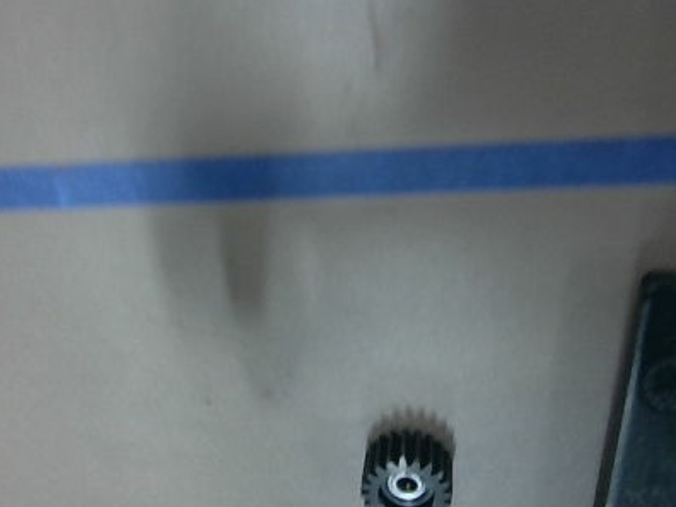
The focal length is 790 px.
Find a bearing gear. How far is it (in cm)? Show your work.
Position in the image: (407, 487)
Opposite edges: (362, 479), (451, 479)
Size in the image = 451 - 362 = 89 px
Actual size: about 2.1 cm
Depth = focal length * actual size / size in the image = 790 * 2.1 / 89 = 18.6 cm
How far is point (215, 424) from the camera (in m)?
0.195
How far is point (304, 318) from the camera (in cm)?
18.0
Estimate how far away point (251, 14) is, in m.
0.151
